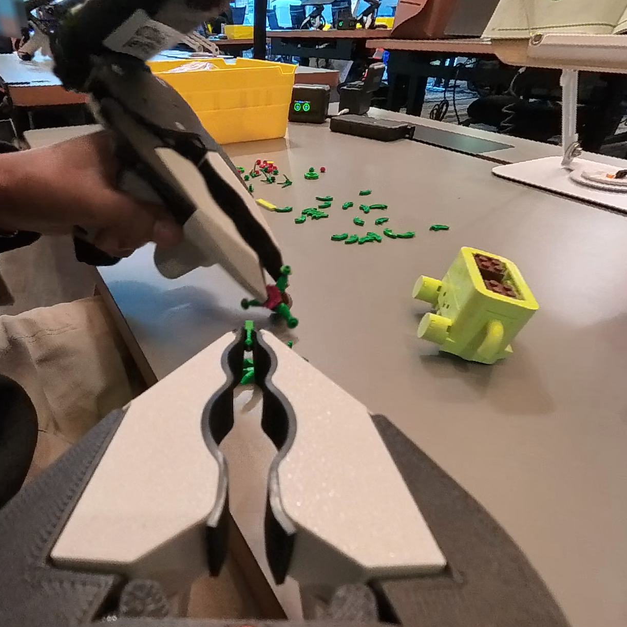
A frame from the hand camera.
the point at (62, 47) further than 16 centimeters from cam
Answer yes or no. Yes.
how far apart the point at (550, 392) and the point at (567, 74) 45.1 centimeters.
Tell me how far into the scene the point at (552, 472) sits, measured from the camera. 19.7 centimeters.
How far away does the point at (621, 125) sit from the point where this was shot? 358.0 centimeters.
